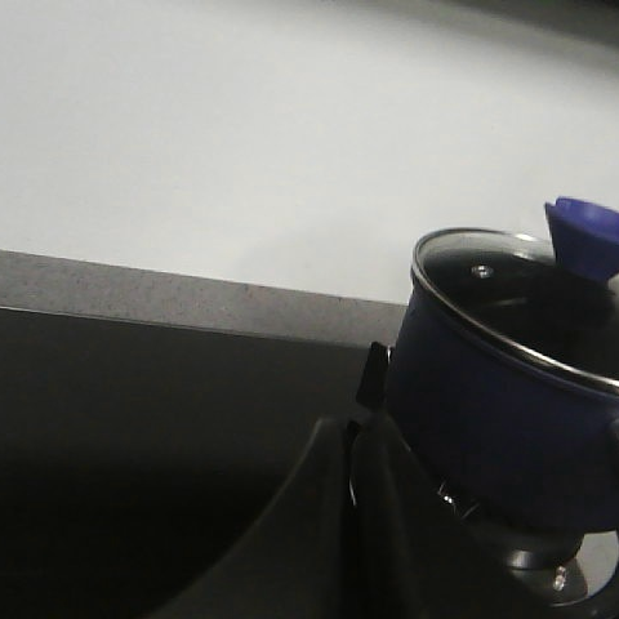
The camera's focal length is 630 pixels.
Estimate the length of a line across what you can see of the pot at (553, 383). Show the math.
Physical span ~ 16.2 cm
Opposite edges: (574, 532), (588, 203)
Span in pixels = sqrt((588 - 574)**2 + (532 - 203)**2) = 329 px
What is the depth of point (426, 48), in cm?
51.9
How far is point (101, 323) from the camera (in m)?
0.48
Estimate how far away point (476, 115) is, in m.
0.55
